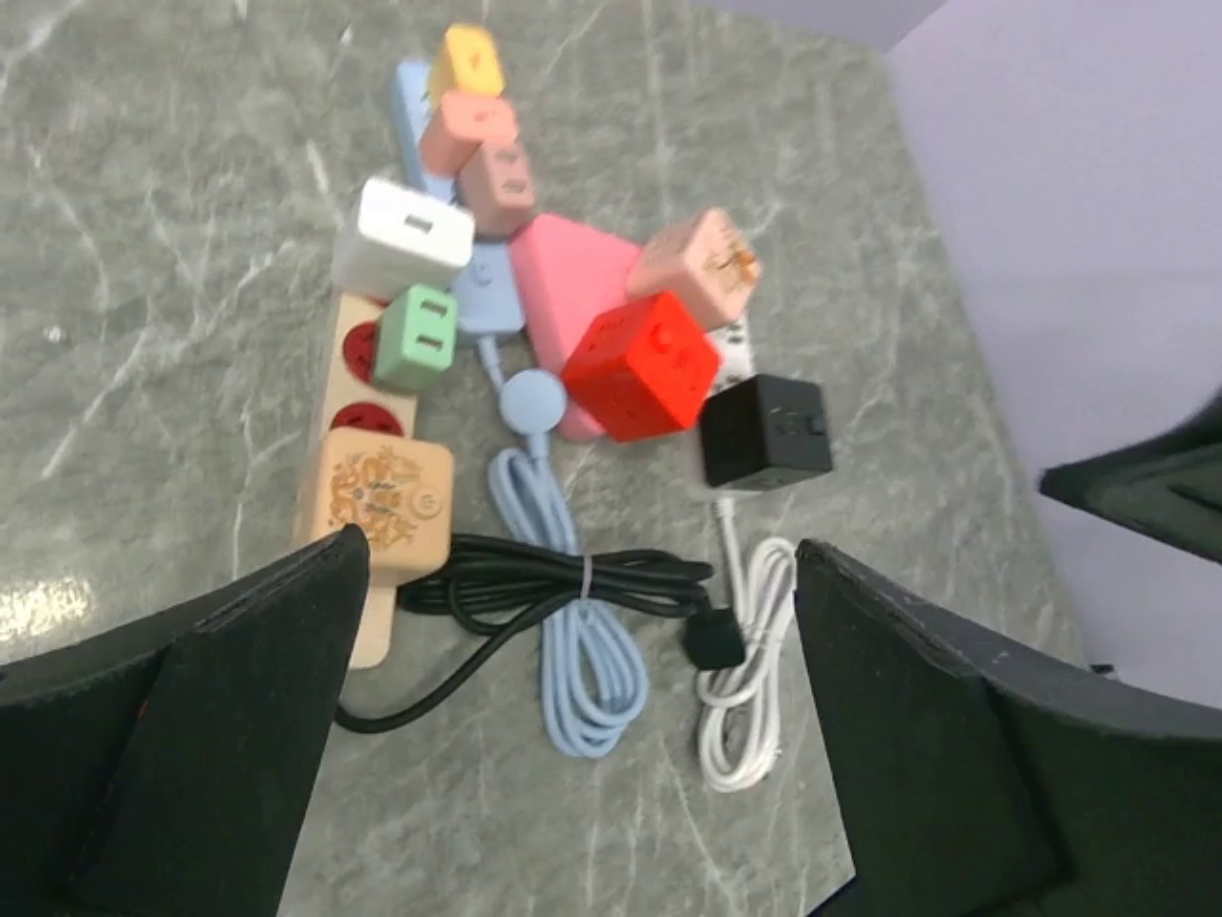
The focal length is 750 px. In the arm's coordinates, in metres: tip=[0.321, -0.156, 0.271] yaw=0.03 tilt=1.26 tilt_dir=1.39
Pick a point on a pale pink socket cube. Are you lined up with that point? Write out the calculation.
Pale pink socket cube: at (697, 258)
Where the gripper would land if lowered straight down: (304, 641)
Offset right in the picture ~ 0.171 m
Offset up in the picture ~ 0.221 m
Picture right, in the arm's axes = (cos(yaw), sin(yaw)) = (cos(0.03), sin(0.03)) = (1.000, 0.030)
Picture up, in the arm's axes = (-sin(yaw), cos(yaw)) = (-0.030, 1.000)
Move = offset right * picture right + offset up * picture up = 0.171 * (1.000, 0.030) + 0.221 * (-0.030, 1.000) = (0.164, 0.226) m
New position = tip + move = (0.321, -0.156) + (0.164, 0.226) = (0.485, 0.070) m
Distance to move = sqrt(0.164**2 + 0.226**2) = 0.279 m
Lined up (within 0.02 m)? 0.279 >= 0.02, so no
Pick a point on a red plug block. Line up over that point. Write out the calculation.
Red plug block: at (642, 367)
Where the gripper would land if lowered straight down: (304, 641)
Offset right in the picture ~ 0.132 m
Offset up in the picture ~ 0.142 m
Picture right, in the arm's axes = (cos(yaw), sin(yaw)) = (cos(0.03), sin(0.03)) = (1.000, 0.030)
Picture up, in the arm's axes = (-sin(yaw), cos(yaw)) = (-0.030, 1.000)
Move = offset right * picture right + offset up * picture up = 0.132 * (1.000, 0.030) + 0.142 * (-0.030, 1.000) = (0.128, 0.146) m
New position = tip + move = (0.321, -0.156) + (0.128, 0.146) = (0.449, -0.010) m
Distance to move = sqrt(0.128**2 + 0.146**2) = 0.194 m
Already lined up (within 0.02 m)? 0.194 >= 0.02, so no
